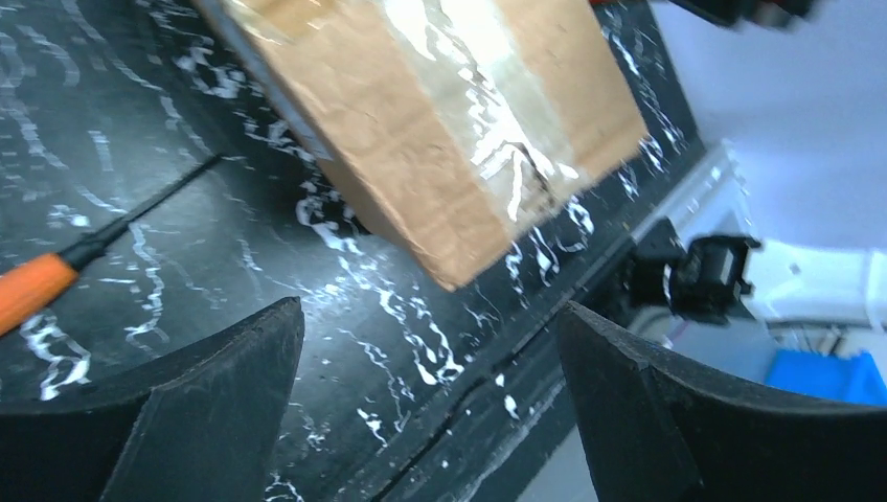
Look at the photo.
Q: In a left-right flipped copy of this image, is the gripper to the left or right of the orange-handled screwdriver seen at (x=38, y=279)?
A: left
Q: If this photo were cropped to just its left half, would most of the orange-handled screwdriver seen at (x=38, y=279) survive the crop?
A: yes
